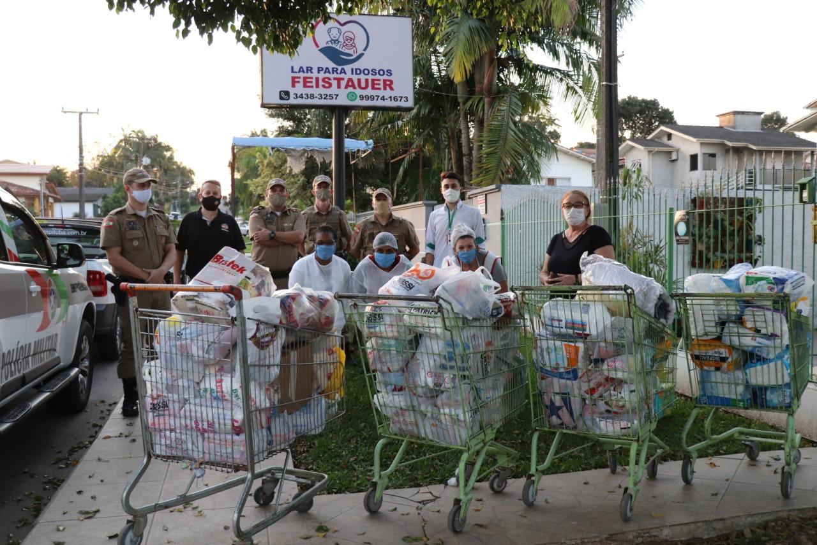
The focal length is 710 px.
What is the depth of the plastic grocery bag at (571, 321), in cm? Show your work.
Opposite edges: (540, 315), (611, 323)
Real size ≈ 38.7 cm
Size in the image = √((611 - 540)² + (323 - 315)²) = 71 px
Depth = focal length · real size / size in the image = 710 · 38.7 / 71 = 387.0 cm
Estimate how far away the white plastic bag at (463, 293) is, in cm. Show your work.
Opposite edges: (434, 292), (498, 292)
Real size ≈ 32.8 cm
Size in the image = 498 - 434 = 64 px
Depth = focal length · real size / size in the image = 710 · 32.8 / 64 = 363.9 cm
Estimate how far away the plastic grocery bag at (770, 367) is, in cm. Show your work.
Opposite edges: (744, 368), (790, 368)
Real size ≈ 27.3 cm
Size in the image = 790 - 744 = 46 px
Depth = focal length · real size / size in the image = 710 · 27.3 / 46 = 421.4 cm
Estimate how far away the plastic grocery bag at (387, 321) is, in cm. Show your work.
Opposite edges: (364, 331), (410, 331)
Real size ≈ 24.0 cm
Size in the image = 410 - 364 = 46 px
Depth = focal length · real size / size in the image = 710 · 24.0 / 46 = 370.4 cm
